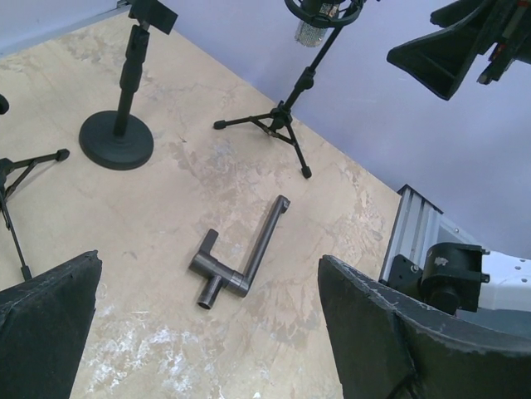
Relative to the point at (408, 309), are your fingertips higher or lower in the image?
Higher

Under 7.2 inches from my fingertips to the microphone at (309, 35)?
Nope

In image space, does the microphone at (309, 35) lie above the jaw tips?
Yep

